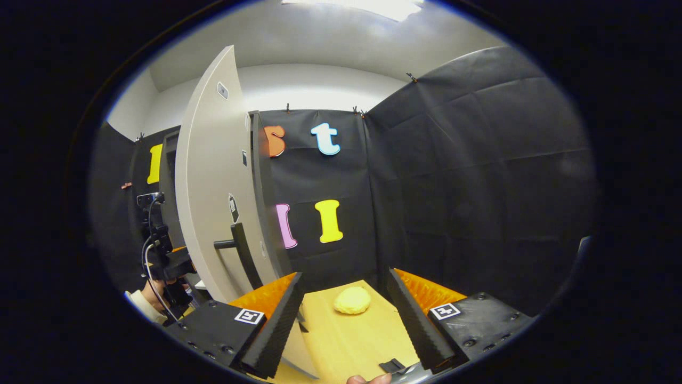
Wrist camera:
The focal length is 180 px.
Input: I'm wondering how far the point at 333,124 is from the point at 305,183. I need it in mm.
Output: approx. 551 mm
Input: Where along the depth axis is the point at 384,303, counting from the camera (mm)?
Output: approx. 588 mm
Input: Camera-to-point at 410,225 range (mm)?
Output: approx. 869 mm
Input: Which one is closer up, the point at 282,181 or the point at 333,124?
Output: the point at 282,181
Input: Tell me the distance between the camera and the point at 456,166. I need it in mm.
Output: approx. 584 mm
Input: Range to the point at 363,198 (mm)?
Output: approx. 1181 mm
Input: Estimate the distance from the camera to the point at 305,183. I need it in mm.
Output: approx. 1053 mm
